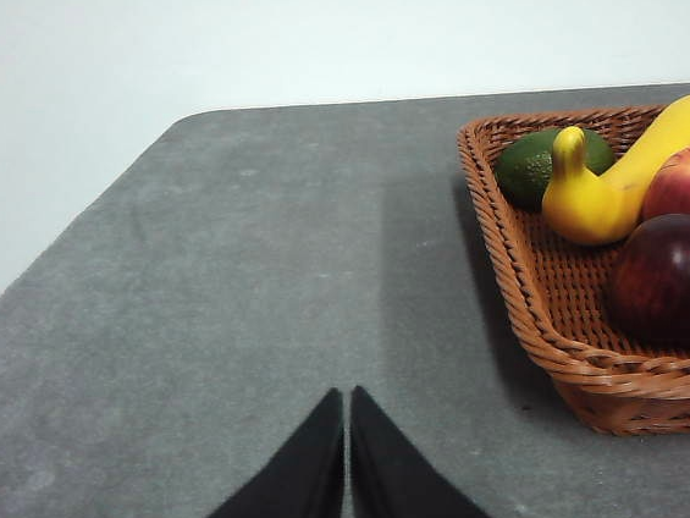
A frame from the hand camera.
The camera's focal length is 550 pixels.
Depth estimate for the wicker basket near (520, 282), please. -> The wicker basket near (520, 282) sits about 25.4 cm away.
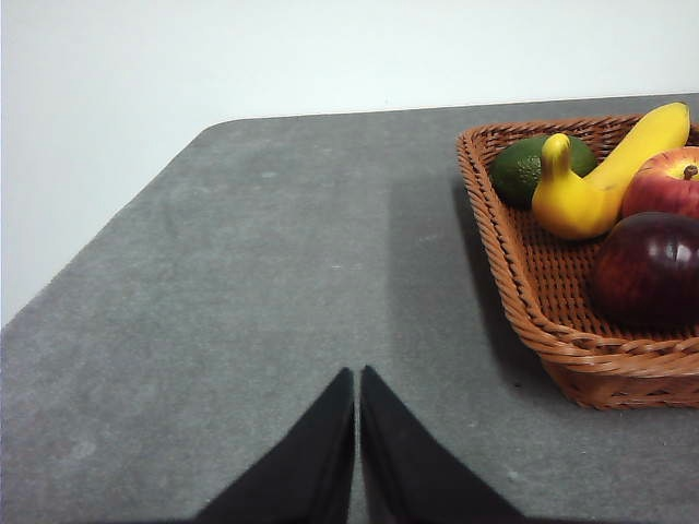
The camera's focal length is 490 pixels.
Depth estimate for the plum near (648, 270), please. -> The plum near (648, 270) sits about 25.3 cm away.
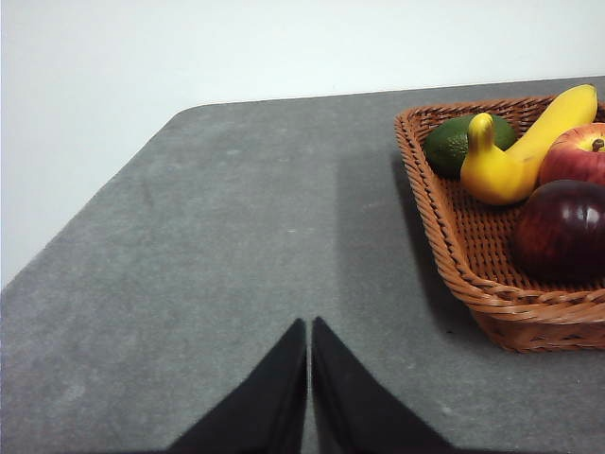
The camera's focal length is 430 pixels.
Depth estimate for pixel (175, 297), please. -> Pixel (175, 297) sits about 31.7 cm away.
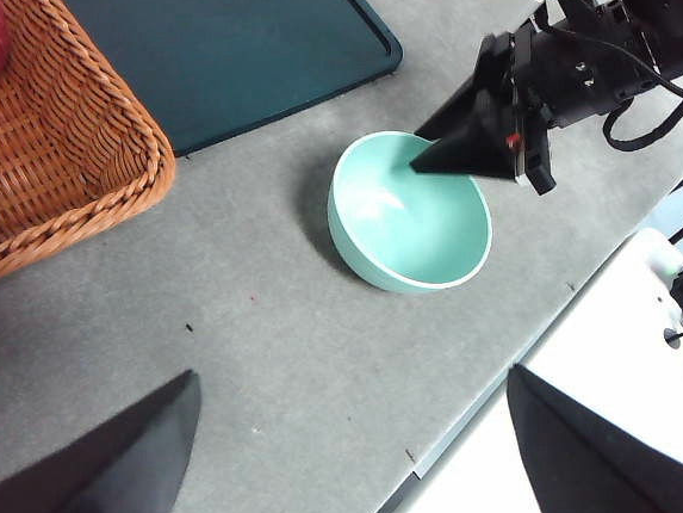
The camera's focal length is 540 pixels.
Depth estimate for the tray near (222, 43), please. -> The tray near (222, 43) sits about 43.0 cm away.
